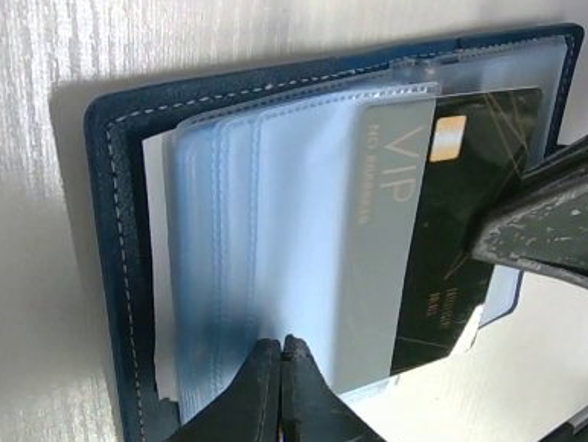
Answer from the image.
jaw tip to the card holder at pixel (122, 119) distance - 7.1 centimetres
